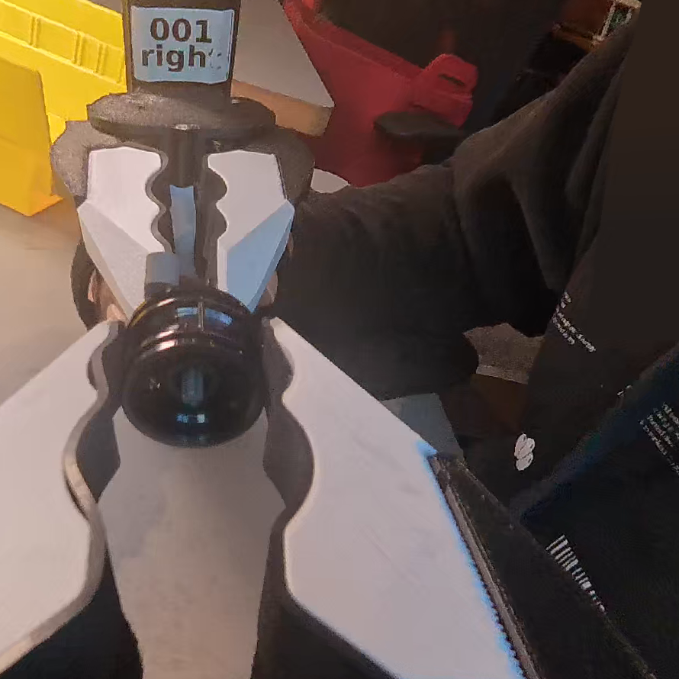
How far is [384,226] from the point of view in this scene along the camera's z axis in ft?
1.257

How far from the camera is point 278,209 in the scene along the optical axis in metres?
0.185

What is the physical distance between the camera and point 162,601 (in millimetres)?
224

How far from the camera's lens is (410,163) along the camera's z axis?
1.098 meters

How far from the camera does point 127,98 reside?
0.242m

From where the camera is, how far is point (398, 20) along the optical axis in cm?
135.5

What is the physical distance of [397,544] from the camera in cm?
8.2
